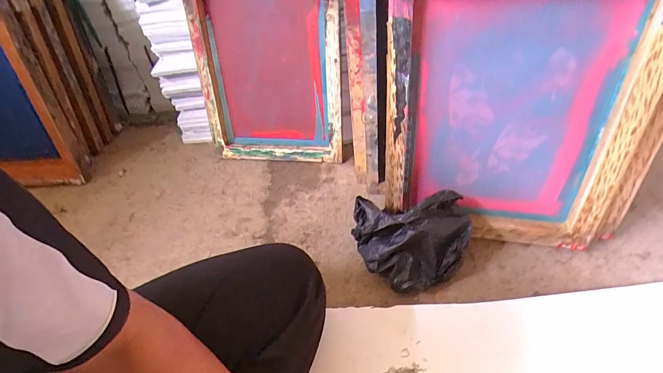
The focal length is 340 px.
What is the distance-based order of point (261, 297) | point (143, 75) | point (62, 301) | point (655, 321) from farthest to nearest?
point (143, 75) > point (655, 321) > point (261, 297) > point (62, 301)

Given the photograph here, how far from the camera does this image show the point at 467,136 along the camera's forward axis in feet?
2.051

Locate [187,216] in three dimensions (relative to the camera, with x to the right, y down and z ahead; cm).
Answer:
(-33.3, 7.0, 79.3)

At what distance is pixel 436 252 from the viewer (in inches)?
23.60

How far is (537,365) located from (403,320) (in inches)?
7.83

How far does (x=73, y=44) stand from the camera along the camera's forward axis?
2.860 feet

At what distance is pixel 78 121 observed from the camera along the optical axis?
897mm

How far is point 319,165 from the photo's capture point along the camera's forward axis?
88.0cm

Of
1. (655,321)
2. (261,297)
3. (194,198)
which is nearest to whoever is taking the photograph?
(261,297)

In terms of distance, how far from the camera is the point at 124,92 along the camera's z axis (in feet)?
3.389

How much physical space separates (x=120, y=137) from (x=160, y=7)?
42.0 centimetres

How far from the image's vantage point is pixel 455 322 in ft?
1.840

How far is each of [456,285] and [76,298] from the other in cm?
56.4

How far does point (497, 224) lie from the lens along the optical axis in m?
0.648

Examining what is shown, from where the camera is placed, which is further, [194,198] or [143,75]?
[143,75]

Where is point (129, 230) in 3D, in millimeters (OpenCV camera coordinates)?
(-458, 99, 776)

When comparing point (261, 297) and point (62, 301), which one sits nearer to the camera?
point (62, 301)

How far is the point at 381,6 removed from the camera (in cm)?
48.1

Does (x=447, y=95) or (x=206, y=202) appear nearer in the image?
(x=447, y=95)

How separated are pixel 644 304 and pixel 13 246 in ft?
2.564

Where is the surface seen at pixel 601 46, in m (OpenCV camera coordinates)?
(0.376, -0.195, 0.477)

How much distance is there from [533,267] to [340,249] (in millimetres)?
357

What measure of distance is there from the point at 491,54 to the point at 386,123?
0.191 meters
